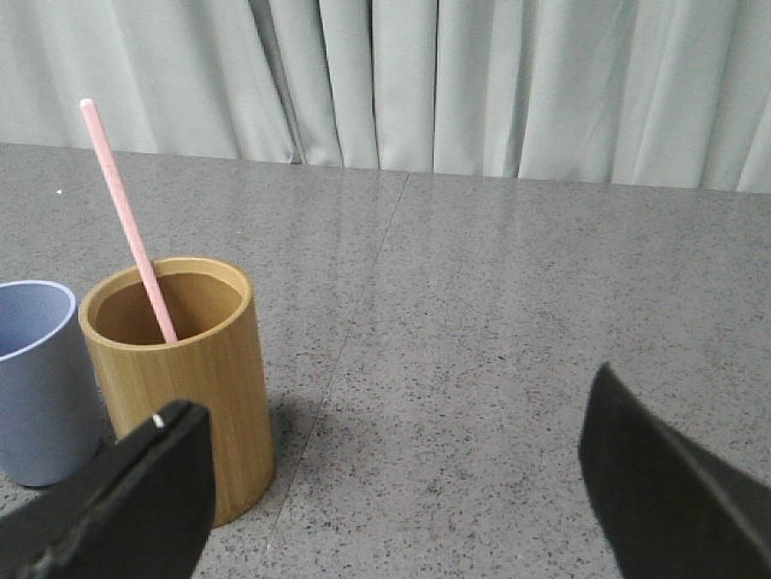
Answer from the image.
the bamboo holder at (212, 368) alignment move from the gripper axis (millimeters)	left: 84, down: 69
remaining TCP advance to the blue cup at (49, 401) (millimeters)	181
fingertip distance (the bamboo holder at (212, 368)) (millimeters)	185
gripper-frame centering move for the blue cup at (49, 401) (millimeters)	left: 184, down: 106
